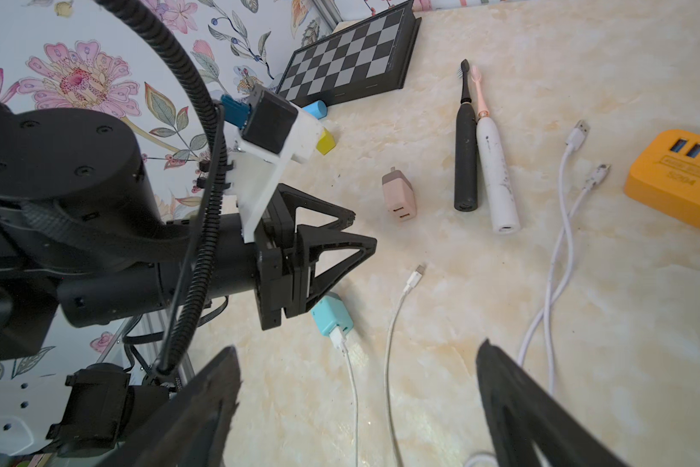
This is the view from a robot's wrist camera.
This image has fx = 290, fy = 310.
side offset from the jaws to the teal adapter @ (332, 320): left: 3.2 centimetres
fingertips to the teal adapter @ (332, 320) along approach axis: 16.6 centimetres
